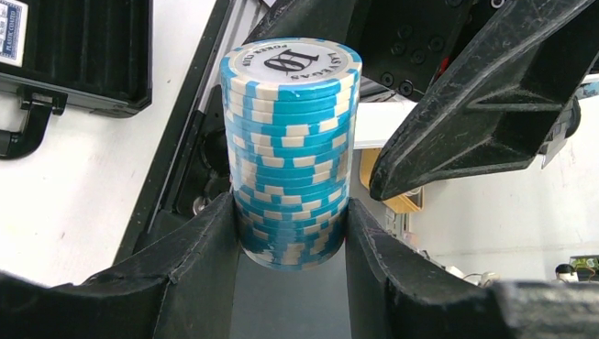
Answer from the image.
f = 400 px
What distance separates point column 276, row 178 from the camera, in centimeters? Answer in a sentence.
From where the picture was taken, point column 276, row 178 is about 11.0 centimeters away.
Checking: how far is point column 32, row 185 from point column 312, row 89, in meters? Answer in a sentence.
From point column 32, row 185 to point column 312, row 89 it is 0.378 meters.
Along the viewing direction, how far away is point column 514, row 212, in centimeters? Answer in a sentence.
The z-distance from the camera to point column 514, row 212 is 201.3 centimeters.
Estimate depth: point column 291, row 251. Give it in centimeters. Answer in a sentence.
The distance between the lens and point column 291, row 251 is 12.6 centimeters.
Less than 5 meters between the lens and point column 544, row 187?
Yep.
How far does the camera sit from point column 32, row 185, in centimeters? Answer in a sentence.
The distance between the lens and point column 32, row 185 is 37.5 centimeters.
